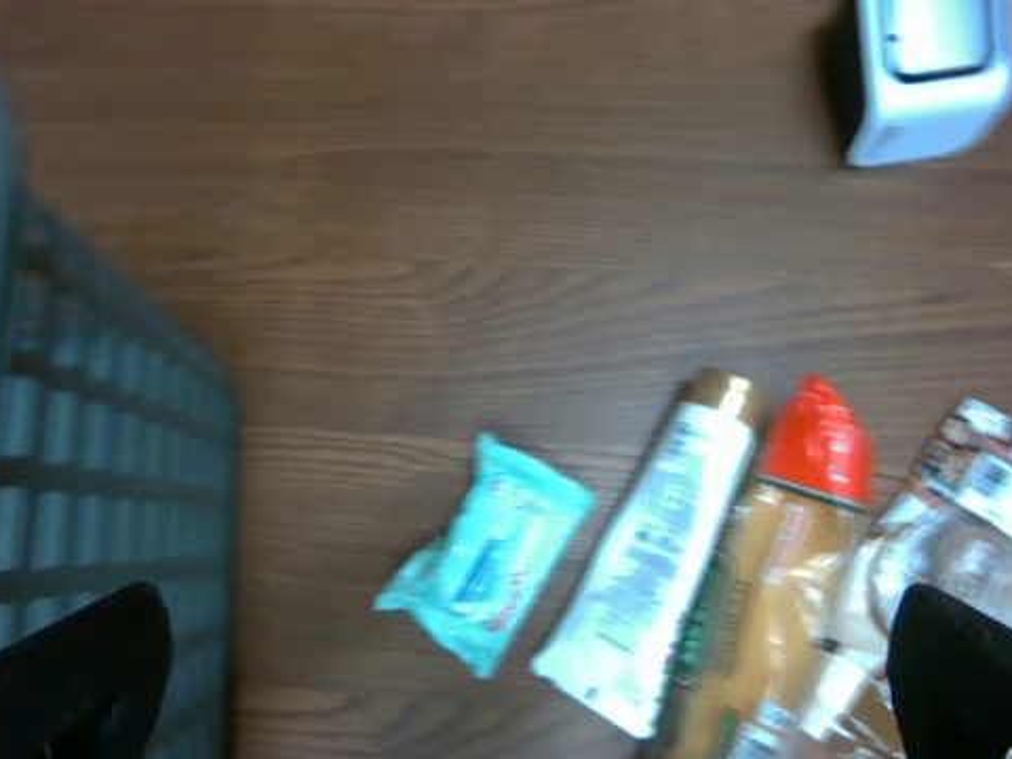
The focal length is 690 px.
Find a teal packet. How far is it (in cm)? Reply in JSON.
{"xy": [466, 582], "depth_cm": 40.4}
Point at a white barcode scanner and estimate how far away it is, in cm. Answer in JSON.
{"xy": [926, 102], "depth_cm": 43.1}
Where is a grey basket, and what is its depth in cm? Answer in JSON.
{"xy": [41, 420], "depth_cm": 22.9}
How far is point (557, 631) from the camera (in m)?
0.416
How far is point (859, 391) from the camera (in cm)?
45.1
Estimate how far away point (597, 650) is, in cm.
39.7
